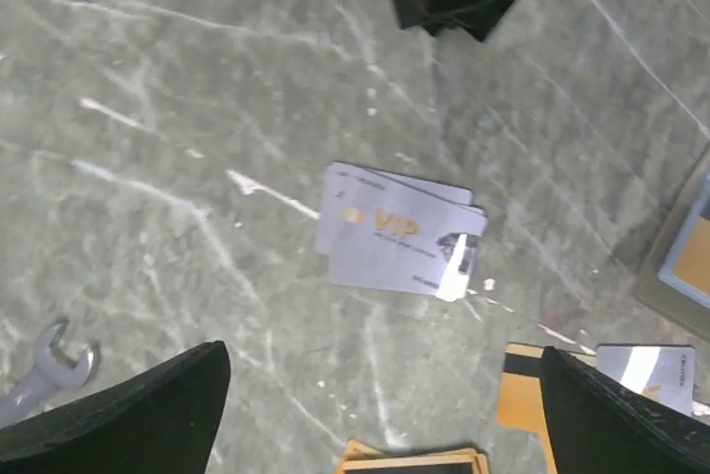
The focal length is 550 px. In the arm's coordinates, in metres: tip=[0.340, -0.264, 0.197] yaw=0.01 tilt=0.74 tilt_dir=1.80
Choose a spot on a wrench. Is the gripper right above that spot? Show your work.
Wrench: at (57, 374)
Where the gripper would land: (455, 272)
Gap right in the image ≈ -0.285 m
Gap up in the image ≈ -0.085 m
Image right, in the arm's axes = (cos(yaw), sin(yaw)) = (cos(0.01), sin(0.01)) = (1.000, 0.010)
Image up, in the arm's axes = (-sin(yaw), cos(yaw)) = (-0.010, 1.000)
Move = gap right × image right + gap up × image up = -0.285 × (1.000, 0.010) + (-0.085) × (-0.010, 1.000) = (-0.284, -0.088) m
New position = tip + move = (0.340, -0.264) + (-0.284, -0.088) = (0.056, -0.352) m
Length of the move = √((-0.284)² + (-0.088)²) = 0.297 m
Lined up (within 0.02 m)? 0.297 ≥ 0.02, so no
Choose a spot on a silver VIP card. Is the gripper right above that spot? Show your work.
Silver VIP card: at (653, 370)
Where the gripper would land: (455, 272)
Gap right in the image ≈ 0.116 m
Gap up in the image ≈ -0.053 m
Image right, in the arm's axes = (cos(yaw), sin(yaw)) = (cos(0.01), sin(0.01)) = (1.000, 0.010)
Image up, in the arm's axes = (-sin(yaw), cos(yaw)) = (-0.010, 1.000)
Move = gap right × image right + gap up × image up = 0.116 × (1.000, 0.010) + (-0.053) × (-0.010, 1.000) = (0.117, -0.052) m
New position = tip + move = (0.340, -0.264) + (0.117, -0.052) = (0.457, -0.316) m
Length of the move = √(0.117² + (-0.052)²) = 0.128 m
Lined up (within 0.02 m)? 0.128 ≥ 0.02, so no
